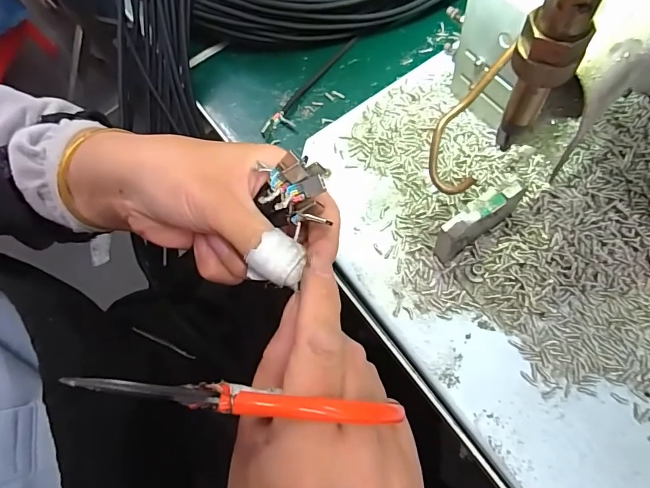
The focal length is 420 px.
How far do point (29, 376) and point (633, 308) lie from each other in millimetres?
304

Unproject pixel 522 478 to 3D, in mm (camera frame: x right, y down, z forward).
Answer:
(95, 113, 198)

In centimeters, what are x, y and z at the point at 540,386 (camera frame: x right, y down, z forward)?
(11.1, 7.4, 21.3)

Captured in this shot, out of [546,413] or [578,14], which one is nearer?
[578,14]

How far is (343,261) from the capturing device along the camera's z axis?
0.25 meters

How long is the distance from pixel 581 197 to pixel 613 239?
0.096 feet

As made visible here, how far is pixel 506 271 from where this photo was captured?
0.755 ft

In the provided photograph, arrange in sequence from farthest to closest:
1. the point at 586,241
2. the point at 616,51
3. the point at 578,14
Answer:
the point at 586,241 → the point at 616,51 → the point at 578,14

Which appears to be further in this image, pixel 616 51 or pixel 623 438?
pixel 623 438

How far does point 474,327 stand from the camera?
22.8cm

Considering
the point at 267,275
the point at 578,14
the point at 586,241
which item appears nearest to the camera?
the point at 578,14

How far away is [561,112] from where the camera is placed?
174 millimetres

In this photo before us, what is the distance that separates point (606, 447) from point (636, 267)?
0.318 ft

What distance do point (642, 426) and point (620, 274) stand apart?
0.08 meters

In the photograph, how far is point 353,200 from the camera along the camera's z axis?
0.27 metres

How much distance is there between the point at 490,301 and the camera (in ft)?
0.75

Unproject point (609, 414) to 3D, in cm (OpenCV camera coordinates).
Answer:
(14.2, 8.5, 20.4)

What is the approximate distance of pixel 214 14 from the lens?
31.4cm

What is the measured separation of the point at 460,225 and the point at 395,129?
103mm

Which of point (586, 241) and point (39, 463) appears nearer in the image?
point (39, 463)

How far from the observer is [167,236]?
219mm

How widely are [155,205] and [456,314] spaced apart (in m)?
0.17

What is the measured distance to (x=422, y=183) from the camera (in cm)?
26.3
